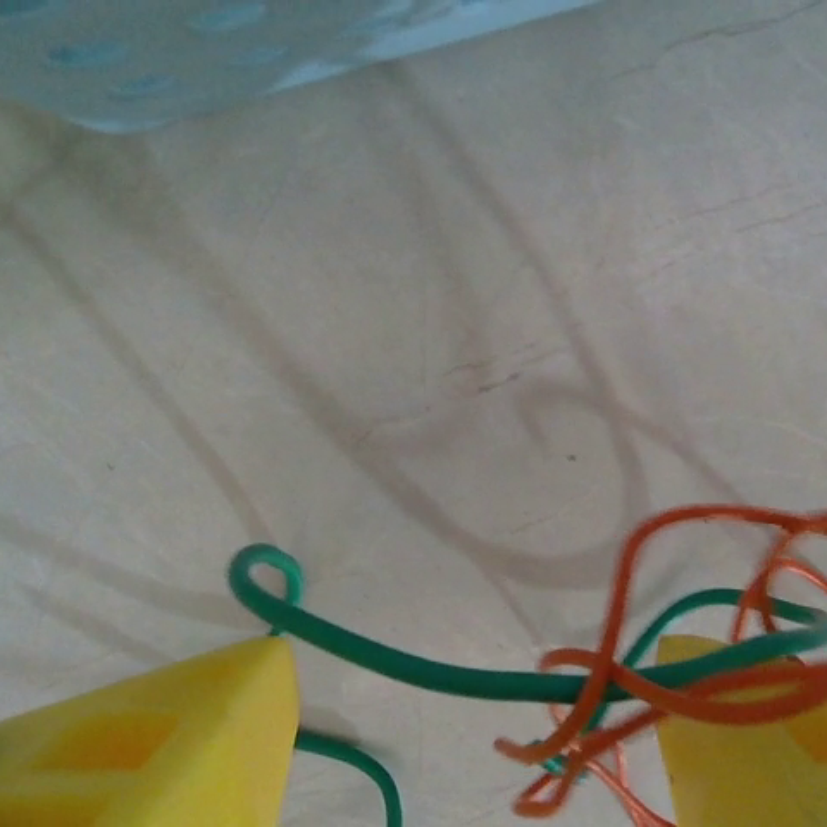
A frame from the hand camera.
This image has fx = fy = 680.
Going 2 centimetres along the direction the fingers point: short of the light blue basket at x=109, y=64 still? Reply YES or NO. NO
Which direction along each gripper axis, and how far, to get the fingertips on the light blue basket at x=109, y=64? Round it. Left: 4 centimetres; up: 7 centimetres; forward: 1 centimetre
